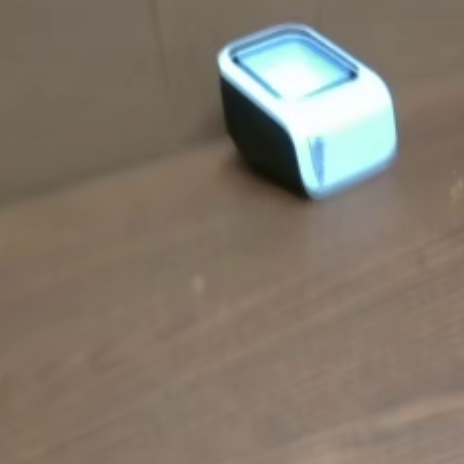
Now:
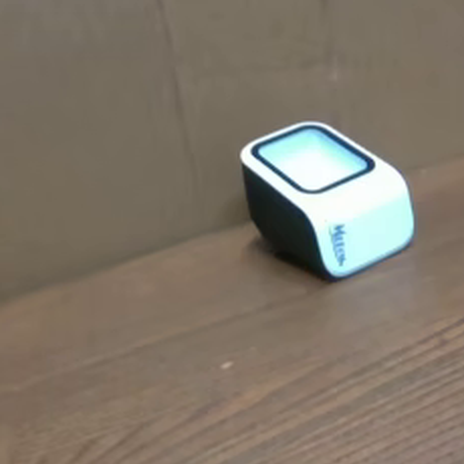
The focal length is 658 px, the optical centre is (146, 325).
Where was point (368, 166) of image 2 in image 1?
[351, 73]
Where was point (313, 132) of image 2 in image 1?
[295, 36]
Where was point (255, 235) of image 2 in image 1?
[231, 150]
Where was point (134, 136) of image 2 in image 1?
[104, 40]
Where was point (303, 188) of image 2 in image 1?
[283, 96]
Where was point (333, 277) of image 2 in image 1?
[311, 194]
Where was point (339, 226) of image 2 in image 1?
[319, 139]
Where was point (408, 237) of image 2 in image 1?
[390, 151]
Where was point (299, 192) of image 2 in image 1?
[278, 101]
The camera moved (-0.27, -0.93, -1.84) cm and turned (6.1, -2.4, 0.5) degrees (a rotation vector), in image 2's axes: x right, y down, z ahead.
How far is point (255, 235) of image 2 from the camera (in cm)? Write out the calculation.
Same point in image 1: (231, 150)
Lens distortion: small
With the camera's turn undone = (231, 150) rotated by (-6.1, 2.4, -0.5) degrees = (256, 222)
Parallax in y = 222 - 235 = -13 px
Pixels from centre = 222 - 325 = -103 px
Depth = (focal length × move down - pixels from centre × move ahead) / parallax = (658 × (-0.93) - (-103) × (-1.84)) / (-13) = (-611.94 - 189.52) / (-13) = -801.46 / (-13) = 61.7 cm
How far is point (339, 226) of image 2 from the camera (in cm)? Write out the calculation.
Same point in image 1: (319, 139)
Lens distortion: small
With the camera's turn undone = (319, 139) rotated by (-6.1, 2.4, -0.5) degrees = (343, 209)
Parallax in y = 209 - 226 = -17 px
Pixels from centre = 209 - 325 = -116 px
Depth = (focal length × move down - pixels from centre × move ahead) / parallax = (658 × (-0.93) - (-116) × (-1.84)) / (-17) = (-611.94 - 213.44) / (-17) = -825.38 / (-17) = 48.6 cm
